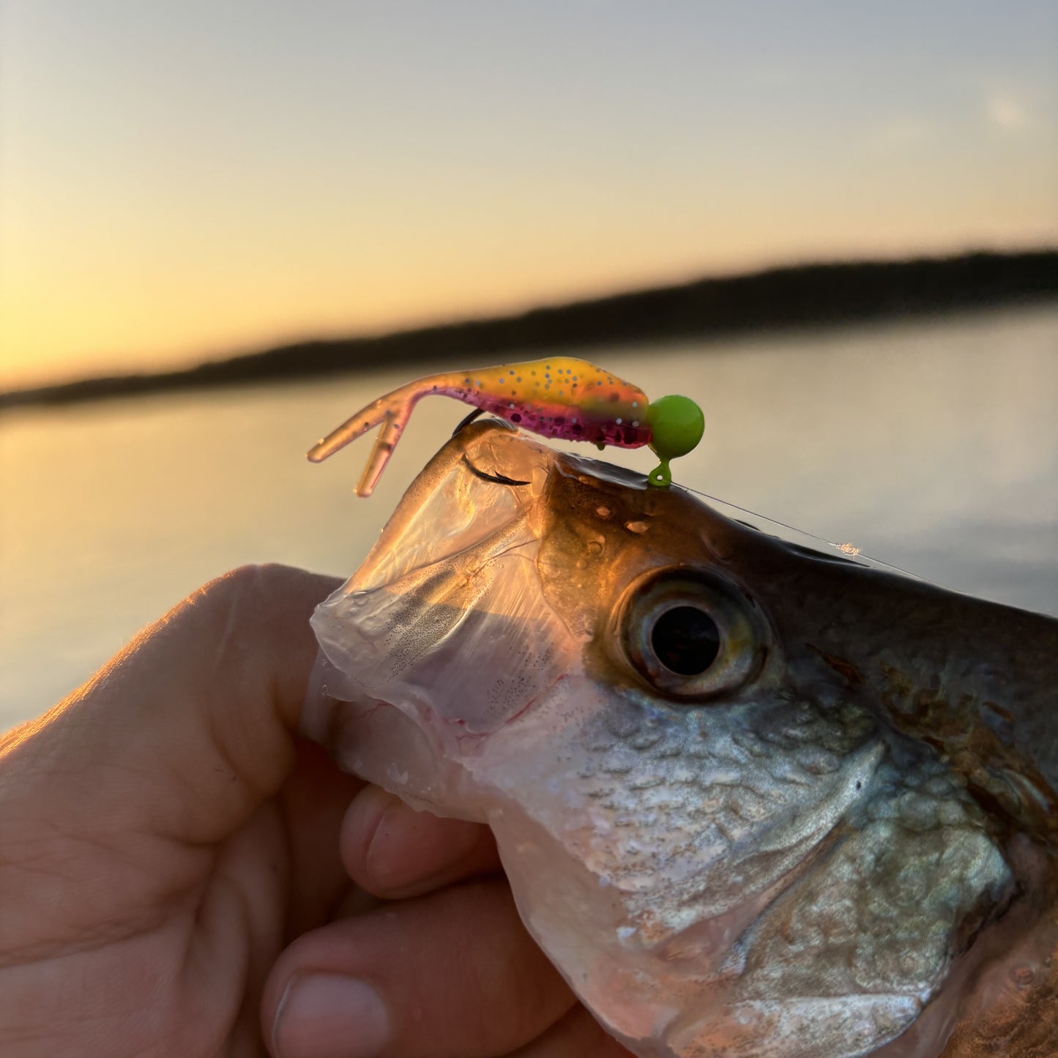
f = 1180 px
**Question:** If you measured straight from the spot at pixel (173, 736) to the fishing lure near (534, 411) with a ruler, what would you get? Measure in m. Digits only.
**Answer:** 0.073

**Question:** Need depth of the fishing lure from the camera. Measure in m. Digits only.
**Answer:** 0.150

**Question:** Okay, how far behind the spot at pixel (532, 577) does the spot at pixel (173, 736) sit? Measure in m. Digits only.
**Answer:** 0.025

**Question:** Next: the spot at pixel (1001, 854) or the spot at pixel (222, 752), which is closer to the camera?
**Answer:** spot at pixel (1001, 854)

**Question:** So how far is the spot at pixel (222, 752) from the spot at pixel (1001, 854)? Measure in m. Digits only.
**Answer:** 0.109

